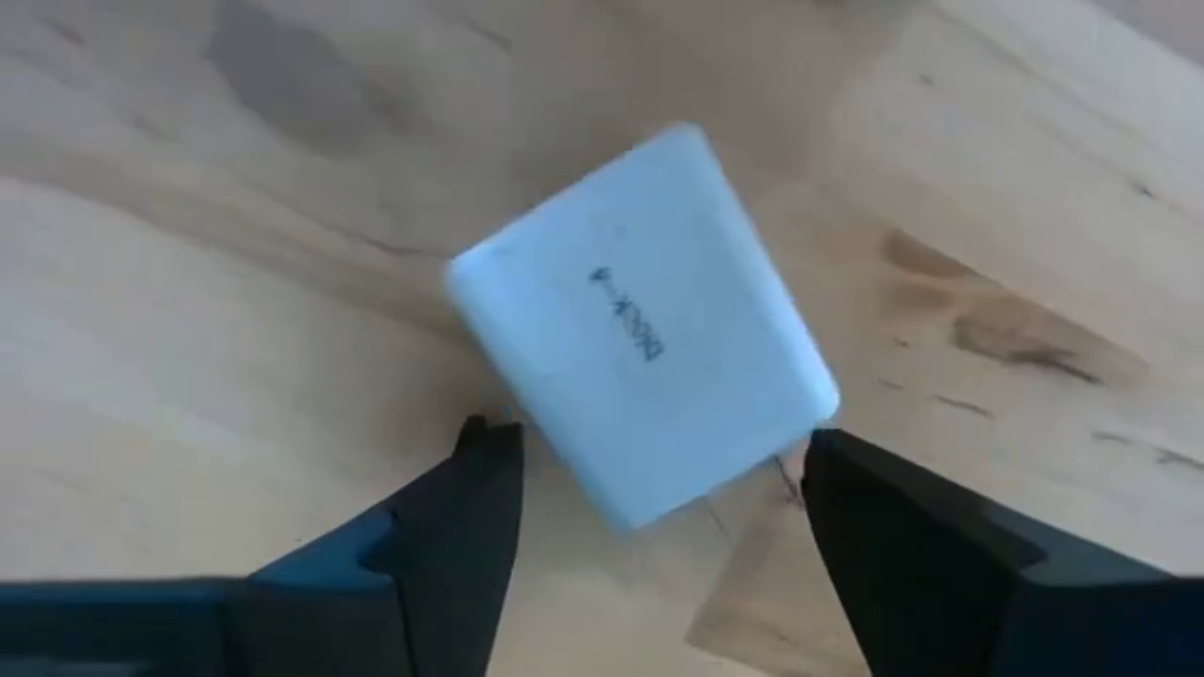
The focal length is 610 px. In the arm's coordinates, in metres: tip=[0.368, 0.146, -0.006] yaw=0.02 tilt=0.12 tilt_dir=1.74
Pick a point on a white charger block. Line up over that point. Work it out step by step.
White charger block: pixel (621, 298)
Spot straight below the gripper: (672, 446)
Error right in the picture ≈ -0.008 m
Error up in the picture ≈ 0.031 m
Picture right, in the arm's axes = (cos(yaw), sin(yaw)) = (cos(0.02), sin(0.02)) = (1.000, 0.020)
Picture up, in the arm's axes = (-sin(yaw), cos(yaw)) = (-0.020, 1.000)
Move = error right * picture right + error up * picture up = -0.008 * (1.000, 0.020) + 0.031 * (-0.020, 1.000) = (-0.009, 0.031) m
New position = tip + move = (0.368, 0.146) + (-0.009, 0.031) = (0.359, 0.177) m
Length of the move = sqrt((-0.009)^2 + 0.031^2) = 0.032 m
Already lined up (within 0.02 m)? 0.032 >= 0.02, so no
